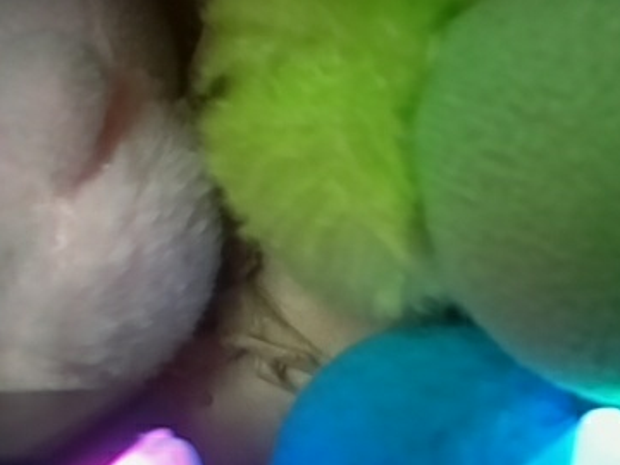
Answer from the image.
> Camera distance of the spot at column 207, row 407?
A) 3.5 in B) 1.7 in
A
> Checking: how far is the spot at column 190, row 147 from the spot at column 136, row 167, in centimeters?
0.6 cm
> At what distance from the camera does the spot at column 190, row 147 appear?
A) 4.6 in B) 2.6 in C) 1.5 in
B
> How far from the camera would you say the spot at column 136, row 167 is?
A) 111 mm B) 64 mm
B
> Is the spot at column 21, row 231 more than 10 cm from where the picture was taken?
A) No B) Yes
A
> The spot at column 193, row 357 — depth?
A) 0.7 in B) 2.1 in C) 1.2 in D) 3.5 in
D
